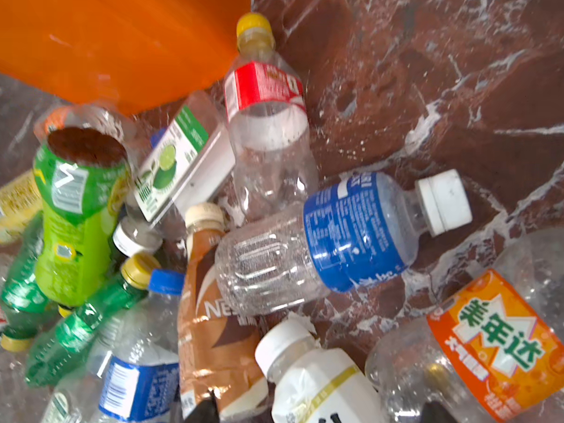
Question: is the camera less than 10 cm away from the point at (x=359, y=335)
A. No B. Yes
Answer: A

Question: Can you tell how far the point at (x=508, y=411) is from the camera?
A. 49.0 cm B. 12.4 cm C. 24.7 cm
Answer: B

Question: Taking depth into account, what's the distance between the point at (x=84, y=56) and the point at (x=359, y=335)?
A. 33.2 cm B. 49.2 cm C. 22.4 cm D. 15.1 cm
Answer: A

